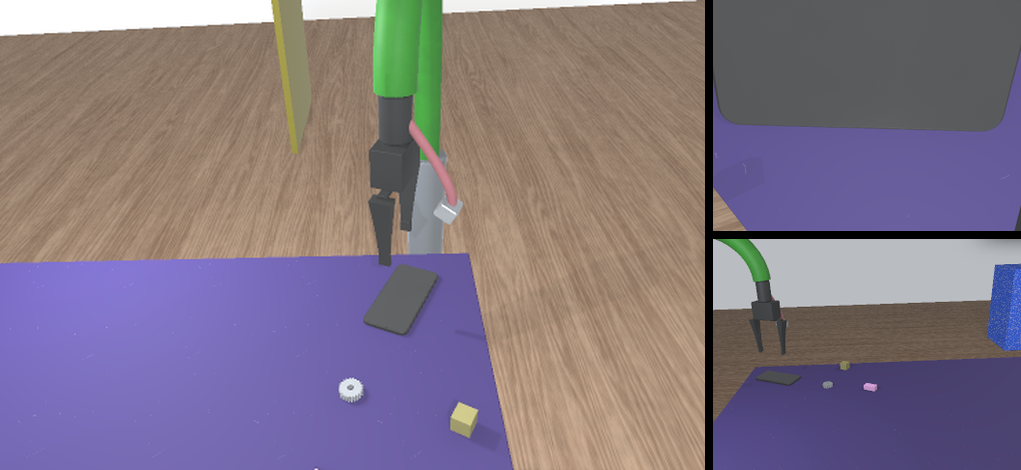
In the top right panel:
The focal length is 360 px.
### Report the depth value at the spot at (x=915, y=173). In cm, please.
22.6

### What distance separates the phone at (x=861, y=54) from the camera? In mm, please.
180

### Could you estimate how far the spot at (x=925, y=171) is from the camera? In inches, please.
8.9

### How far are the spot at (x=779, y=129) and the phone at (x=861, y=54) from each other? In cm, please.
6.9

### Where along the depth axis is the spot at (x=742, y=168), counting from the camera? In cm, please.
22.1

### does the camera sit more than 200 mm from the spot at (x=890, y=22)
No

